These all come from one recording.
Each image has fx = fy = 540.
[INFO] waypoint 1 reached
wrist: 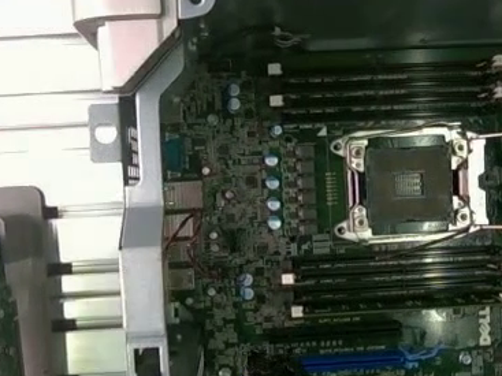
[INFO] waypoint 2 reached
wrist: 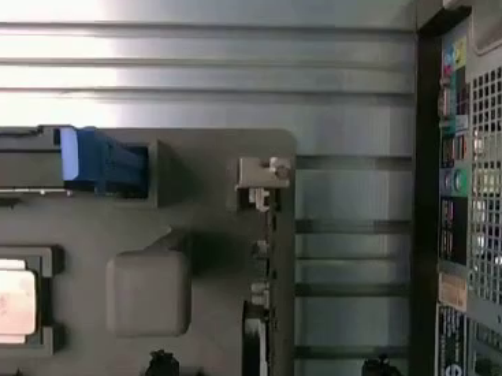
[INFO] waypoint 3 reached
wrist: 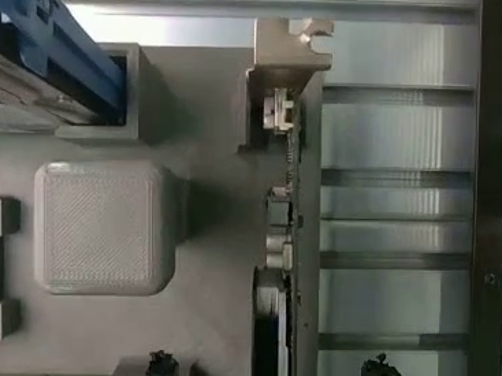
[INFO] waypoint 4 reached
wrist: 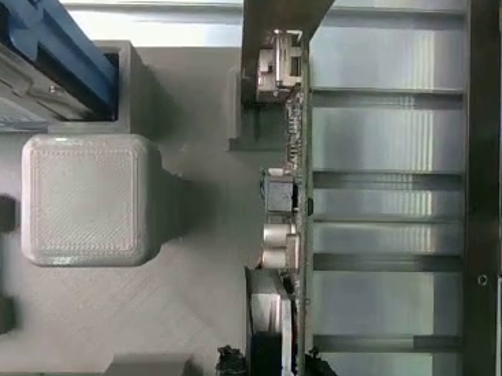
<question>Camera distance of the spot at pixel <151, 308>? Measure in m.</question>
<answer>That's 0.249 m.</answer>
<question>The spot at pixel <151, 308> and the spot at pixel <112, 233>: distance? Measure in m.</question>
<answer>~0.146 m</answer>
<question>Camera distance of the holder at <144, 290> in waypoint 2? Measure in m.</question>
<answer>Looks like 0.185 m.</answer>
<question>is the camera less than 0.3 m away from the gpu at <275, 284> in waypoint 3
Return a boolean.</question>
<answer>True</answer>
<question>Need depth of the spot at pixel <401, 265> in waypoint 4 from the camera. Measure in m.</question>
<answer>The spot at pixel <401, 265> in waypoint 4 sits about 0.261 m away.</answer>
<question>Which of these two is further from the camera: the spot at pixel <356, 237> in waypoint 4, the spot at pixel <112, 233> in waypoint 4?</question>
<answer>It's the spot at pixel <356, 237> in waypoint 4.</answer>
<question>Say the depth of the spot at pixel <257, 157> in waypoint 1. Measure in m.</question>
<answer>I'd say 0.359 m.</answer>
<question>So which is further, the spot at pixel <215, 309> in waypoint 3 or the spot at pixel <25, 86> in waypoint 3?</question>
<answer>the spot at pixel <215, 309> in waypoint 3</answer>
